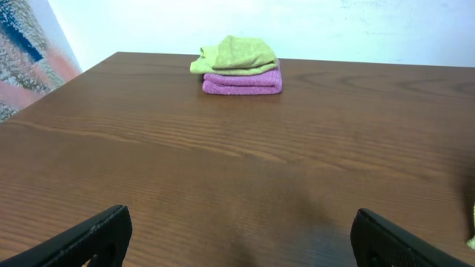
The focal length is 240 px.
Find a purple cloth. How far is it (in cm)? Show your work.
Pixel: (263, 84)
Edges: (202, 87), (281, 79)
Apparent size = sqrt((281 - 202)^2 + (87 - 79)^2) = 79 px
Real size ≈ 14.8 cm
Distance = focal length * real size / apparent size = 240 * 14.8 / 79 = 45.0 cm
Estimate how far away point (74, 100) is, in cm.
48.3
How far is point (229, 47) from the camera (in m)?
0.496
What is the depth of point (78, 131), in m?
0.399
